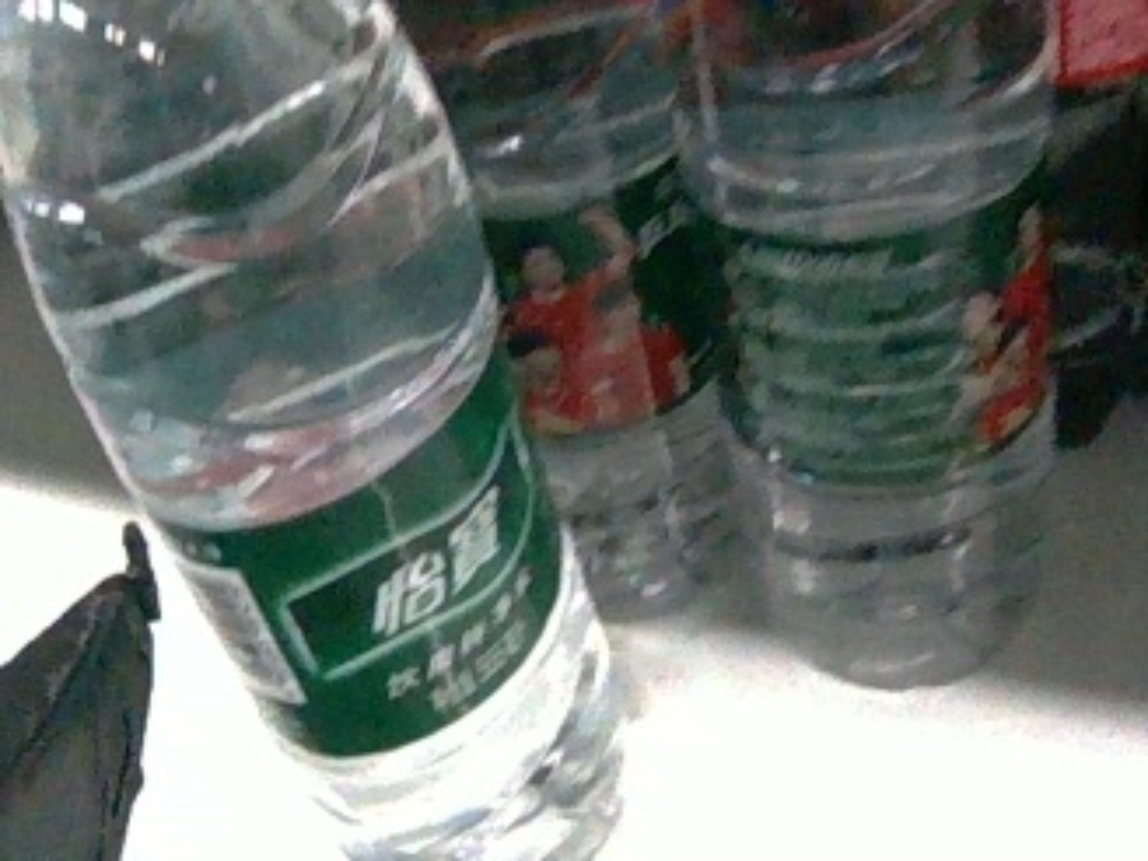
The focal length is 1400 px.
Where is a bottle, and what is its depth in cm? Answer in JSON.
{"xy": [222, 141], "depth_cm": 17.2}
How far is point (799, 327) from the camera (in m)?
0.241
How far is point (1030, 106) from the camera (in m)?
0.229
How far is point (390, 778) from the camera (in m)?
0.234
